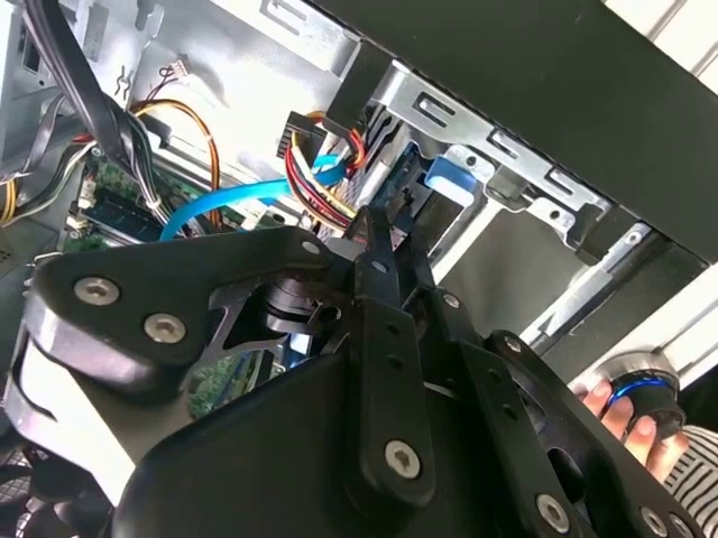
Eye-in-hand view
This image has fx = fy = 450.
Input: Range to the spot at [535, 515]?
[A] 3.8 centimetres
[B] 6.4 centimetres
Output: B
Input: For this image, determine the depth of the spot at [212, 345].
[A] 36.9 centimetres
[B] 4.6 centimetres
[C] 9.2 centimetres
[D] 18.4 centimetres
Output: C
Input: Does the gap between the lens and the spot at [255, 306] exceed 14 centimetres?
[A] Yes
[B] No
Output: B
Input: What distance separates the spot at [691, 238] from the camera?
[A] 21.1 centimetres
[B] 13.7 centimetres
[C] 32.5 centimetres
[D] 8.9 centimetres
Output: B
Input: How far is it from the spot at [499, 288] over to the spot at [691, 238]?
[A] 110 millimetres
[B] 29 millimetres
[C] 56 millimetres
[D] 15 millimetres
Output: A
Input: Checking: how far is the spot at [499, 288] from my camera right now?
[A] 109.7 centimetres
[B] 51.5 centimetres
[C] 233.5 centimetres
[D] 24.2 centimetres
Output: D
